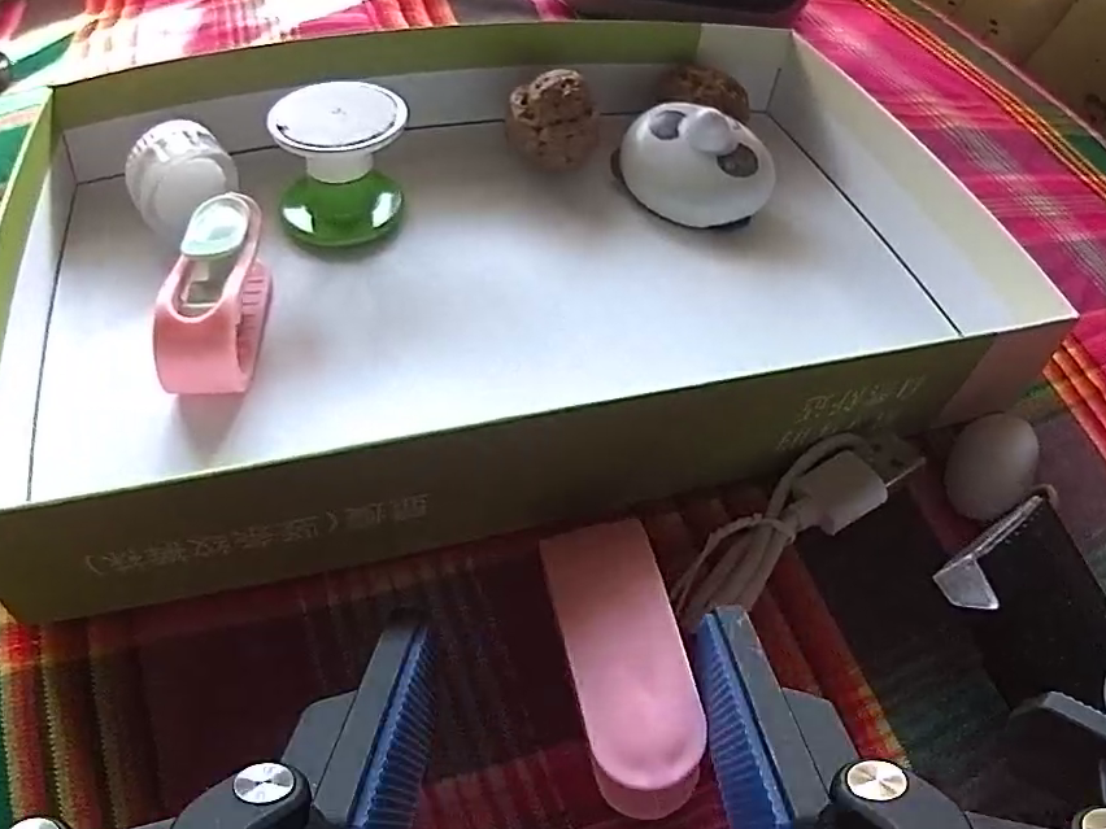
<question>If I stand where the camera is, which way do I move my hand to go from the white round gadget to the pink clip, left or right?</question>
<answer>left</answer>
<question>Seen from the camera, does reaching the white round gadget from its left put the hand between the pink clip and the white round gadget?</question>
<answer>yes</answer>
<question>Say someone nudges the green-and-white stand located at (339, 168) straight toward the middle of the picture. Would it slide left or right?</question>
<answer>right</answer>
